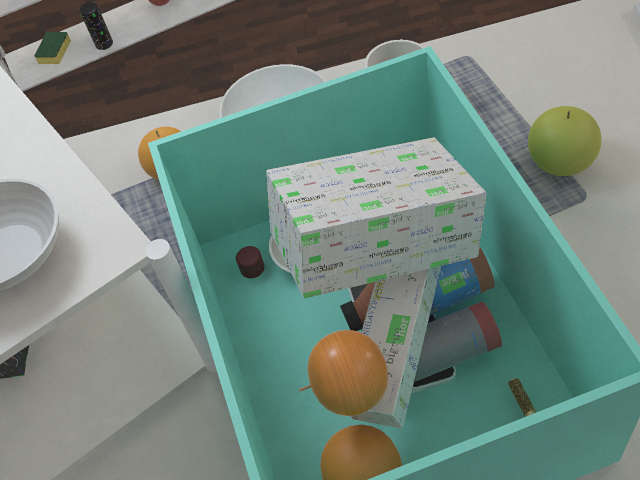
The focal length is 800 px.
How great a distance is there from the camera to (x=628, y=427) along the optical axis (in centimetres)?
64.3

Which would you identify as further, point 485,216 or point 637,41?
point 637,41

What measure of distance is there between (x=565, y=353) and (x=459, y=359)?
9.5 centimetres

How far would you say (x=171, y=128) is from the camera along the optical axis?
3.131ft

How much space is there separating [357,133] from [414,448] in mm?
335

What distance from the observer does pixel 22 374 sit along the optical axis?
0.831 meters

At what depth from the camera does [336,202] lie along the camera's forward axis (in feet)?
2.141

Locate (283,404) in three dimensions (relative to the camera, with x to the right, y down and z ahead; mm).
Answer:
(-36, 161, 780)

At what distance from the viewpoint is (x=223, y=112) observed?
100.0cm

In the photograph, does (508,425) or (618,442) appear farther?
(618,442)

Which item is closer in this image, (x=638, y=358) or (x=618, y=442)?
(x=638, y=358)

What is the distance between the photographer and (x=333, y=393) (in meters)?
0.624

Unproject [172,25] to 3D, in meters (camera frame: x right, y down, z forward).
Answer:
(-0.432, -0.629, 2.338)

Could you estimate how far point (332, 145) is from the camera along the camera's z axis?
861mm

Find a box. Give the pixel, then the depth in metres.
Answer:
(374, 215), 0.637 metres

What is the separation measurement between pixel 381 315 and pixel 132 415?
0.903ft

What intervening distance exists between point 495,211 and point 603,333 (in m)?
0.187

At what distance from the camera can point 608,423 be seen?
61.8 centimetres
